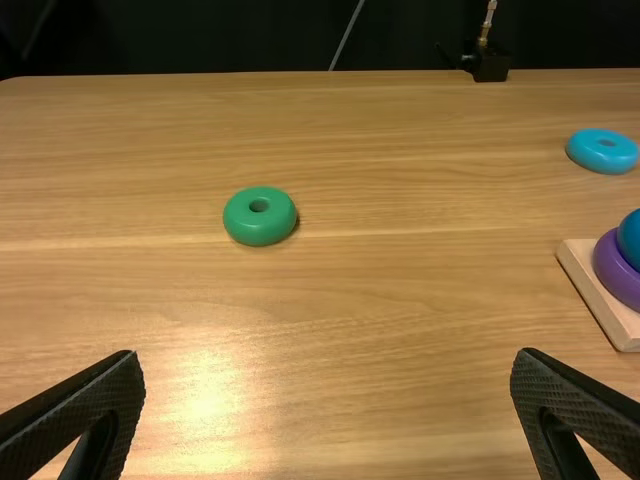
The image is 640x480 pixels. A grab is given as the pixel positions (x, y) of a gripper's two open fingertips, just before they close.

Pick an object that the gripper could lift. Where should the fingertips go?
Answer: [[211, 227], [308, 215]]

